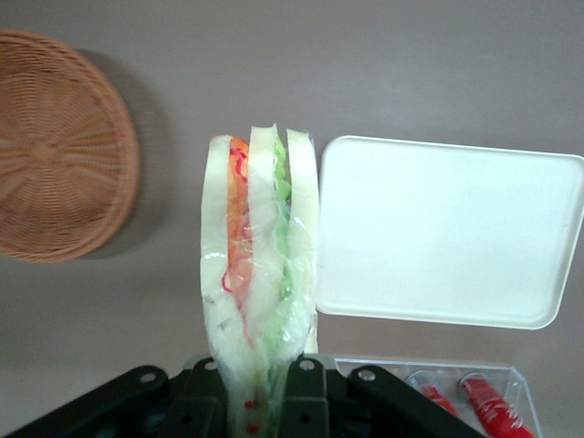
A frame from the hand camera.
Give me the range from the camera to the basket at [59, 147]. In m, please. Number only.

0.486

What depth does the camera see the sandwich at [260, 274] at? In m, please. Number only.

0.120

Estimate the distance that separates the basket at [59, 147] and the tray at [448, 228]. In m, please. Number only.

0.561

